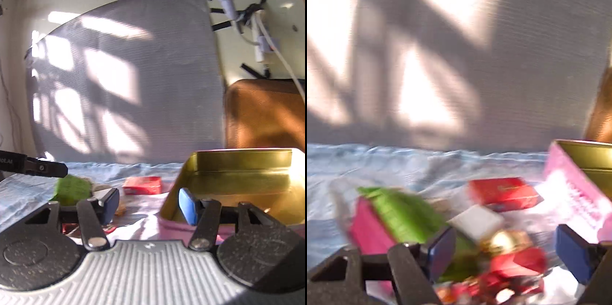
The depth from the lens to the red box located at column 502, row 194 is 0.378 m.
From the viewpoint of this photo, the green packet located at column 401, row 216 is 0.236 m away.
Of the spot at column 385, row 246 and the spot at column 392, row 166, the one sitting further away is the spot at column 392, row 166.
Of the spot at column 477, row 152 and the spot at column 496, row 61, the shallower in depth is the spot at column 496, row 61.
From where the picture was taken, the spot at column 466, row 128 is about 0.482 m away.
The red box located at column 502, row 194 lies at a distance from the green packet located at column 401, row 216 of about 0.181 m.
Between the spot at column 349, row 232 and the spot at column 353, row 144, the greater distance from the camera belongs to the spot at column 353, row 144.
